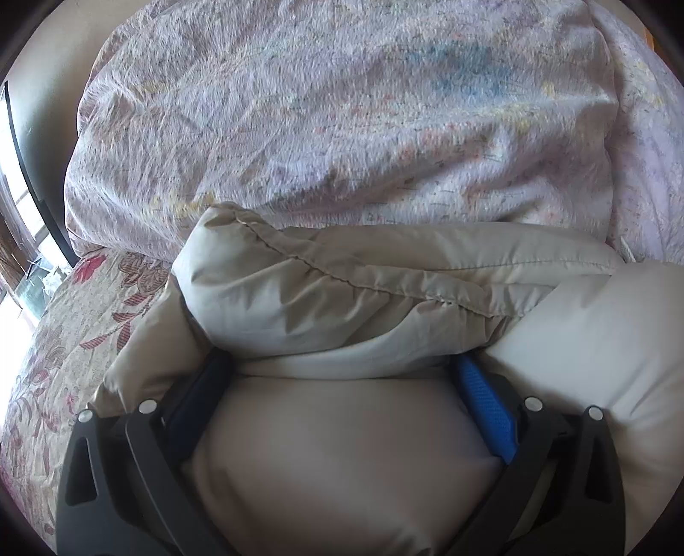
The point at (493, 118) is at a depth of 10 cm.
Between the point at (355, 169) and the point at (155, 183), the one that lies farther from the camera is the point at (155, 183).
Between the point at (160, 110) and the point at (404, 149), the one lying at greater depth is the point at (160, 110).
